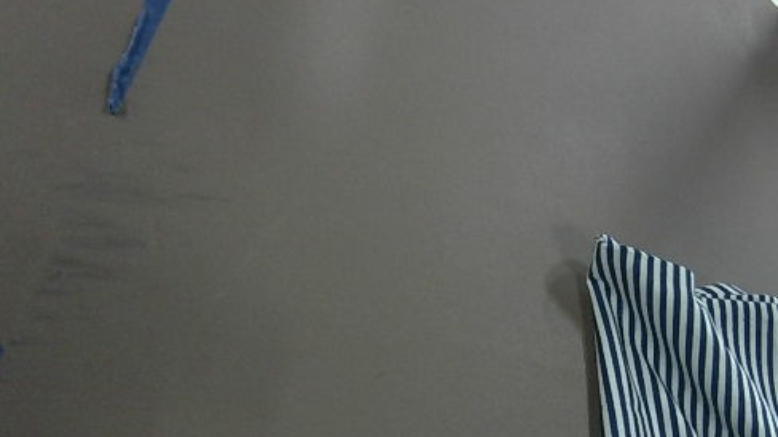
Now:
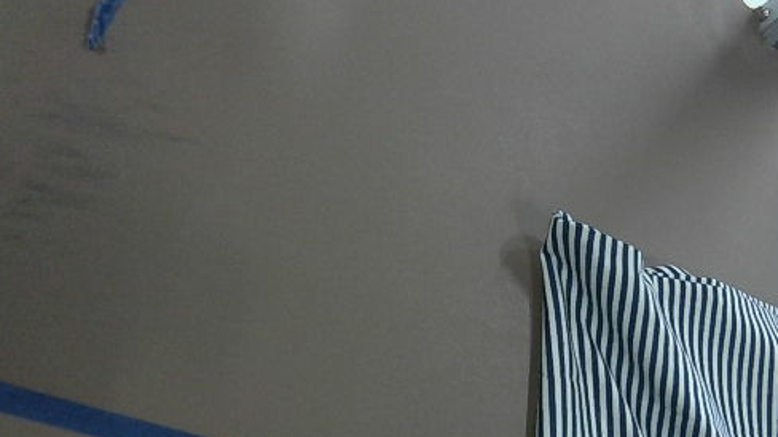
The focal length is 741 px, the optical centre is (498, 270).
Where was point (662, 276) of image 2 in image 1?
[714, 297]
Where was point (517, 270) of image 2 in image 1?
[564, 301]
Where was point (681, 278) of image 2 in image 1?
[734, 297]
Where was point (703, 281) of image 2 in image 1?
[757, 298]
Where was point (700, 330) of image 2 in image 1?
[761, 349]
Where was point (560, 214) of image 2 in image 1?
[604, 238]
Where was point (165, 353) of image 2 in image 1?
[207, 423]
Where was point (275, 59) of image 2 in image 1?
[298, 106]
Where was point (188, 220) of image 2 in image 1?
[222, 281]
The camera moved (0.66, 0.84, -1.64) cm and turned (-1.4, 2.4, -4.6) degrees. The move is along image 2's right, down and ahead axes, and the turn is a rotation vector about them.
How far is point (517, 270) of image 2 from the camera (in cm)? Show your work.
In image 1: (564, 301)
Lens distortion: small
Corrected for the turn = (564, 301) rotated by (1.4, -2.4, 4.6) degrees = (531, 287)
Parallax in y = 287 - 270 = 17 px
Pixels from centre = 287 - 270 = 17 px
Depth = (focal length * move down - pixels from centre * move ahead) / parallax = (741 * 0.84 - 17 * (-1.64)) / 17 = (622.44 - (-27.88)) / 17 = 650.32 / 17 = 38.3 cm
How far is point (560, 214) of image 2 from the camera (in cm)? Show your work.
In image 1: (604, 238)
Lens distortion: small
Corrected for the turn = (604, 238) rotated by (1.4, -2.4, 4.6) degrees = (576, 227)
Parallax in x = 576 - 560 = 16 px
Pixels from centre = 576 - 498 = 78 px
Depth = (focal length * move right - pixels from centre * move ahead) / parallax = (741 * 0.66 - 78 * (-1.64)) / 16 = (489.06 - (-127.92)) / 16 = 616.98 / 16 = 38.6 cm
